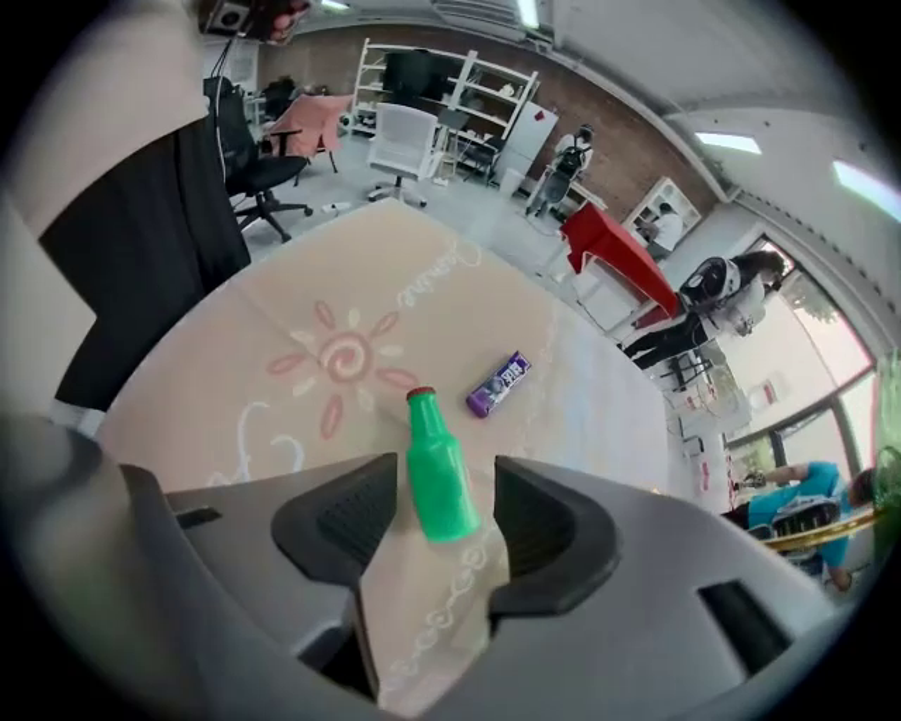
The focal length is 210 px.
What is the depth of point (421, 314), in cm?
19.9
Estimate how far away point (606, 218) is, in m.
1.002
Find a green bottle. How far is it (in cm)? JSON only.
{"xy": [439, 479], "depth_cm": 10.8}
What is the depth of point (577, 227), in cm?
118.4
